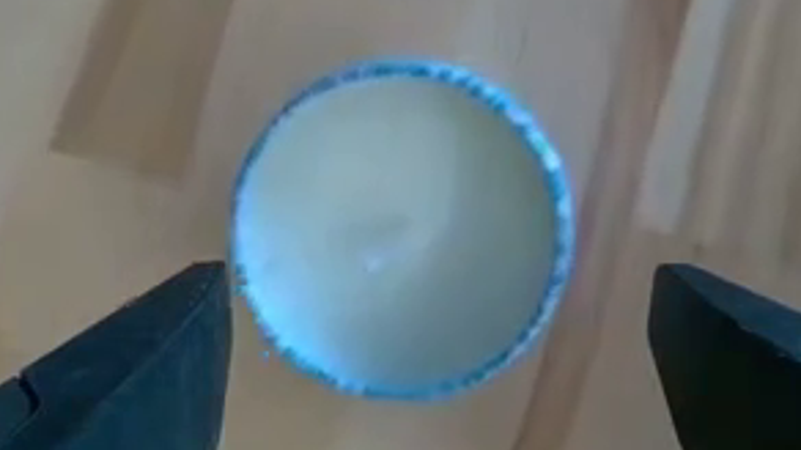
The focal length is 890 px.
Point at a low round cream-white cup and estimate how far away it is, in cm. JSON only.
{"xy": [401, 231], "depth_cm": 16.0}
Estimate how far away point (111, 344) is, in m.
0.080
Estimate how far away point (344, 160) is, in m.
0.160
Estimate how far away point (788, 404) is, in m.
0.077
